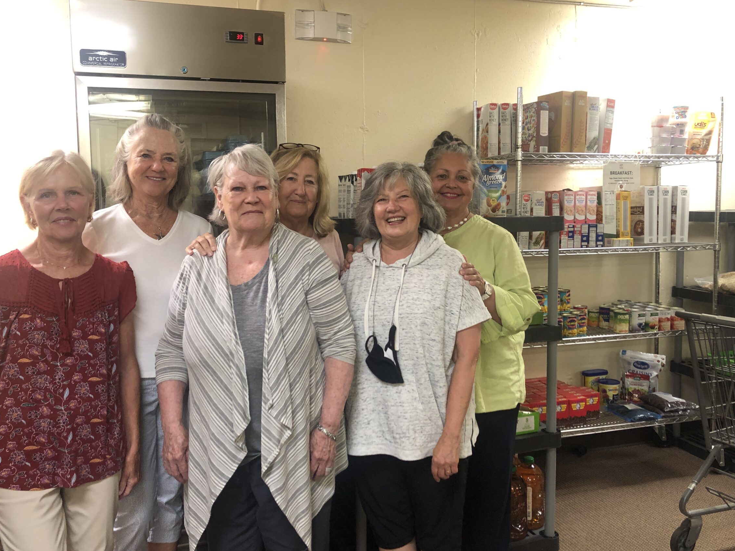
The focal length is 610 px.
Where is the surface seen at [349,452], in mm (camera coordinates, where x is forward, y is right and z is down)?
(1796, -54, 524)

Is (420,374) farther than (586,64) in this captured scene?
No

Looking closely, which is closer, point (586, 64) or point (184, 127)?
point (184, 127)

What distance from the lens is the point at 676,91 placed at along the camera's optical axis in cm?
372

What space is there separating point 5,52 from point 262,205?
1911mm

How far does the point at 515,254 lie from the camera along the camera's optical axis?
205cm

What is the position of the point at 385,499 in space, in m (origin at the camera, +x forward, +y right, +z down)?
(1.80, 0.05, 0.67)

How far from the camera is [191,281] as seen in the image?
1.64m

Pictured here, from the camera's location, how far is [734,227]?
3.89 meters

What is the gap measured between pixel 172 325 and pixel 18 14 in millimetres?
1952

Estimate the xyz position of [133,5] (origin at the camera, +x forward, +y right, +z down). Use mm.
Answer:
(2378, -921, -1063)

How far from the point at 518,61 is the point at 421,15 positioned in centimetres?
63

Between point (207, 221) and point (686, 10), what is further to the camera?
point (686, 10)

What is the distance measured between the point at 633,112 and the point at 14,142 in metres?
3.36

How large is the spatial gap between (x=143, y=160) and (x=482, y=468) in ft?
4.98

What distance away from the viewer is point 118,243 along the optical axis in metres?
1.84

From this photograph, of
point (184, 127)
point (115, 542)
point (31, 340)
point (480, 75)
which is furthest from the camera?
point (480, 75)

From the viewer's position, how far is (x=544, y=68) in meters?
3.52

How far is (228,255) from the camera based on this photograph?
169 cm

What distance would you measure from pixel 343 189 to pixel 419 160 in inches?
27.3

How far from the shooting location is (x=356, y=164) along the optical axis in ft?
10.7

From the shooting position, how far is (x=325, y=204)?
216 cm

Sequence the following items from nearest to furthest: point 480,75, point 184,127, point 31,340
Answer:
point 31,340 → point 184,127 → point 480,75
